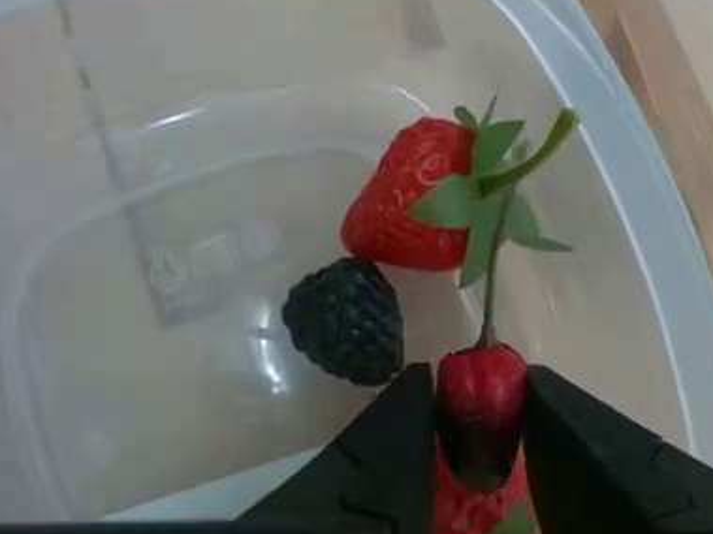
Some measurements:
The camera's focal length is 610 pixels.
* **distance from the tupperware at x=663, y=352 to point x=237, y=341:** 10 cm
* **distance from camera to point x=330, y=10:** 16 cm
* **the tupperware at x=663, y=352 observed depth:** 14 cm
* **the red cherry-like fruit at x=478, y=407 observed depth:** 9 cm
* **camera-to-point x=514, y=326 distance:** 14 cm
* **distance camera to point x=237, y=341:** 15 cm
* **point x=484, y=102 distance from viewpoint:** 15 cm
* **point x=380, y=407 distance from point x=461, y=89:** 9 cm
